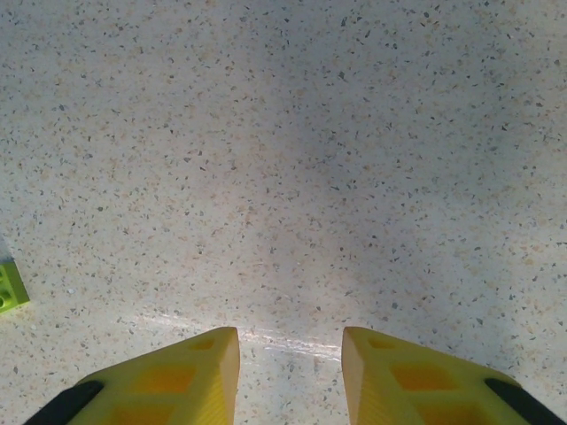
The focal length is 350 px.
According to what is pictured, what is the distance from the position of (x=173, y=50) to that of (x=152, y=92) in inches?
1.19

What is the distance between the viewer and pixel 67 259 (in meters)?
0.241

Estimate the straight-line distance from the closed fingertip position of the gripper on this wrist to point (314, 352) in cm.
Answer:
13.9

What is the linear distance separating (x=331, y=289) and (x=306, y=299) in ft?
0.057

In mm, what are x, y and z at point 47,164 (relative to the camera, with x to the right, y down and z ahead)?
(-165, -36, 239)

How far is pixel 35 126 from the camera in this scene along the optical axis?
0.239m

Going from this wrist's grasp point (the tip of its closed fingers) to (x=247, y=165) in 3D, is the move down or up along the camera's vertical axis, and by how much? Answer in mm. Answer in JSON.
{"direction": "up", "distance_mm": 67}

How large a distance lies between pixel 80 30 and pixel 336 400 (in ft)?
0.975

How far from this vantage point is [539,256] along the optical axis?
0.655 feet

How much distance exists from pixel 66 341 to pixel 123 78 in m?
0.188

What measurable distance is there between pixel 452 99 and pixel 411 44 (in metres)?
0.040

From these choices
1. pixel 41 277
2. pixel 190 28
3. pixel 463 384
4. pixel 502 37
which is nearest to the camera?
pixel 463 384

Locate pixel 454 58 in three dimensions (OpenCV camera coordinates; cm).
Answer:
(9.9, -9.2, 20.1)

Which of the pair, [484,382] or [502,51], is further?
[502,51]

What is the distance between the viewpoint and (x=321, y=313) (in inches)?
8.61

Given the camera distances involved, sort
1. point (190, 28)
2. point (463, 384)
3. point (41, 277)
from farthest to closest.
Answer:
point (41, 277), point (190, 28), point (463, 384)

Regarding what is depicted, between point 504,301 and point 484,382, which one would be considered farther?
point 504,301

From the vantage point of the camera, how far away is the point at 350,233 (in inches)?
8.41

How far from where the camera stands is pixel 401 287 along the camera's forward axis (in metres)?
0.211

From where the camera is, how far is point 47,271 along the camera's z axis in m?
0.243

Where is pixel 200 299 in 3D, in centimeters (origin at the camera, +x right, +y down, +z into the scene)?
(-5.6, 5.5, 22.9)

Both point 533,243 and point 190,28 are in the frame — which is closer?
point 533,243

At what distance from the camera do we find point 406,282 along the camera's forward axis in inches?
8.29

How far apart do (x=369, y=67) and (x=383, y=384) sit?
19.1 cm

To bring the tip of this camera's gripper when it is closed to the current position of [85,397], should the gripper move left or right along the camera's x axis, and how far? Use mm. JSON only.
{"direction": "left", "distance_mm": 35}

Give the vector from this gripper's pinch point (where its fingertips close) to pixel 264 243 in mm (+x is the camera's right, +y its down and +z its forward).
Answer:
(-14, -17, 128)

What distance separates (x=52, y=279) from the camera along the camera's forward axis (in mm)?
243
